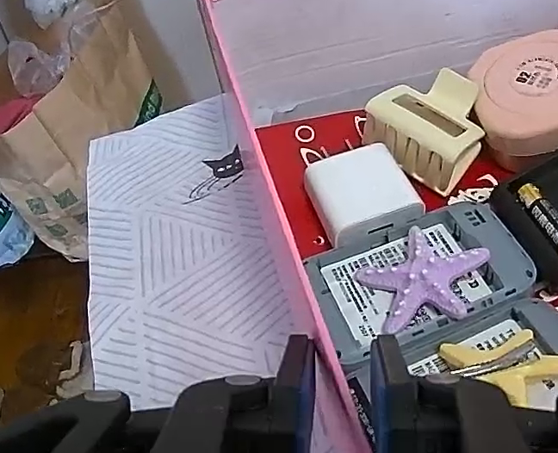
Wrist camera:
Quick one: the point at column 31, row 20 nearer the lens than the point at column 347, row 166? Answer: no
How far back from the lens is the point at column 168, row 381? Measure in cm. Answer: 25.8
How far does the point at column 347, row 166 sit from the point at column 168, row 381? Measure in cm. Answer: 12.5
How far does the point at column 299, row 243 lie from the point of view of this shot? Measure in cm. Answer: 28.9
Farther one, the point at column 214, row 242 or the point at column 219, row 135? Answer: point at column 219, row 135
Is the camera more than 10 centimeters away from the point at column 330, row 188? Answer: yes
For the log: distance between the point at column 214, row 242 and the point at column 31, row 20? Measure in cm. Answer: 93.4
